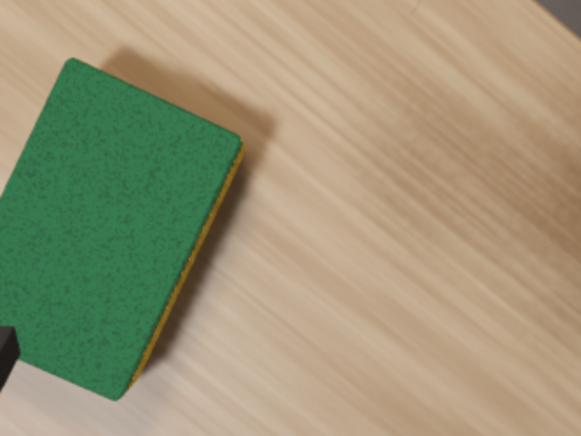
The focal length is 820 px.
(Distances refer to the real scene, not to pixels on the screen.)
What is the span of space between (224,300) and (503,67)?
142mm

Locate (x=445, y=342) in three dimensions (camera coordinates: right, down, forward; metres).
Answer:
(0.061, 0.049, 0.319)

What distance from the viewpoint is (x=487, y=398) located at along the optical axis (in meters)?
0.319

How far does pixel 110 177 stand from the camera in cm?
28.4

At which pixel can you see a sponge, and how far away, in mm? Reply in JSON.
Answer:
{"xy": [96, 229], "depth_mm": 284}

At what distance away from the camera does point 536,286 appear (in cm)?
31.9

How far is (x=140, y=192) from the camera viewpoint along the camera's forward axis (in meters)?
0.284

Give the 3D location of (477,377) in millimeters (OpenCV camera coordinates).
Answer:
(74, 63, 319)

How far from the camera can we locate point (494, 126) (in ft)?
1.044

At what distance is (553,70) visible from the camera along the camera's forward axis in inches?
12.53

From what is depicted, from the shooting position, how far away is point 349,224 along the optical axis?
31.8 cm

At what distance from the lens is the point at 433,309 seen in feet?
1.045
